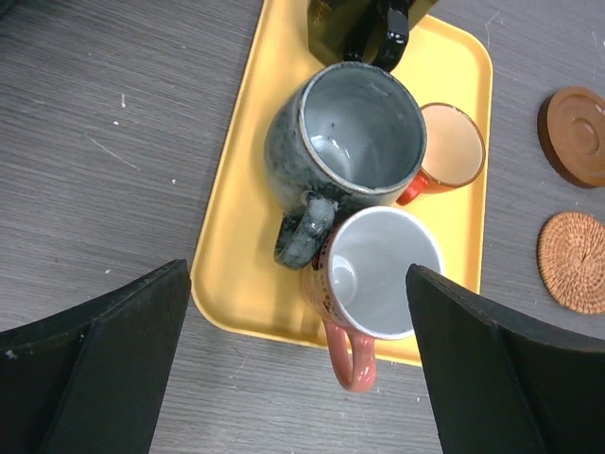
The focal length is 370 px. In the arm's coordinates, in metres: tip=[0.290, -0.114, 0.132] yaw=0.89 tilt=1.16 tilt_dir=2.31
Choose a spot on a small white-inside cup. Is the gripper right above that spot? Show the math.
Small white-inside cup: pixel (381, 240)
Going straight down, the gripper lands at: (244, 292)
Offset right in the image ≈ 0.074 m
Offset up in the image ≈ 0.030 m
Image right, in the arm's axes = (cos(yaw), sin(yaw)) = (cos(0.89), sin(0.89)) = (0.629, 0.777)
Image up, in the arm's axes = (-sin(yaw), cos(yaw)) = (-0.777, 0.629)
Move = offset right · image right + offset up · image up = 0.074 · (0.629, 0.777) + 0.030 · (-0.777, 0.629) = (0.023, 0.076) m
New position = tip + move = (0.290, -0.114) + (0.023, 0.076) = (0.313, -0.038) m
Length of the move = √(0.023² + 0.076²) = 0.079 m
Lined up (within 0.02 m)? 0.079 ≥ 0.02, so no
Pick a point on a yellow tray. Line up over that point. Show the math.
Yellow tray: pixel (249, 295)
Going straight down, the gripper lands at: (244, 292)
Offset right in the image ≈ 0.004 m
Offset up in the image ≈ -0.002 m
Image right, in the arm's axes = (cos(yaw), sin(yaw)) = (cos(0.89), sin(0.89)) = (0.629, 0.777)
Image up, in the arm's axes = (-sin(yaw), cos(yaw)) = (-0.777, 0.629)
Move = offset right · image right + offset up · image up = 0.004 · (0.629, 0.777) + (-0.002) · (-0.777, 0.629) = (0.004, 0.002) m
New position = tip + move = (0.290, -0.114) + (0.004, 0.002) = (0.294, -0.112) m
Length of the move = √(0.004² + 0.002²) = 0.004 m
Lined up before the move (within 0.02 m)? 0.004 < 0.02, so yes
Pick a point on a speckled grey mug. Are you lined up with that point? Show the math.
Speckled grey mug: pixel (345, 142)
Going straight down, the gripper lands at: (244, 292)
Offset right in the image ≈ 0.069 m
Offset up in the image ≈ 0.114 m
Image right, in the arm's axes = (cos(yaw), sin(yaw)) = (cos(0.89), sin(0.89)) = (0.629, 0.777)
Image up, in the arm's axes = (-sin(yaw), cos(yaw)) = (-0.777, 0.629)
Move = offset right · image right + offset up · image up = 0.069 · (0.629, 0.777) + 0.114 · (-0.777, 0.629) = (-0.045, 0.125) m
New position = tip + move = (0.290, -0.114) + (-0.045, 0.125) = (0.245, 0.011) m
Length of the move = √((-0.045)² + 0.125²) = 0.133 m
Lined up (within 0.02 m)? 0.133 ≥ 0.02, so no
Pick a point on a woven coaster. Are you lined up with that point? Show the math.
Woven coaster: pixel (572, 236)
Going straight down, the gripper lands at: (244, 292)
Offset right in the image ≈ 0.309 m
Offset up in the image ≈ 0.061 m
Image right, in the arm's axes = (cos(yaw), sin(yaw)) = (cos(0.89), sin(0.89)) = (0.629, 0.777)
Image up, in the arm's axes = (-sin(yaw), cos(yaw)) = (-0.777, 0.629)
Move = offset right · image right + offset up · image up = 0.309 · (0.629, 0.777) + 0.061 · (-0.777, 0.629) = (0.147, 0.278) m
New position = tip + move = (0.290, -0.114) + (0.147, 0.278) = (0.437, 0.164) m
Length of the move = √(0.147² + 0.278²) = 0.314 m
Lined up (within 0.02 m)? 0.314 ≥ 0.02, so no
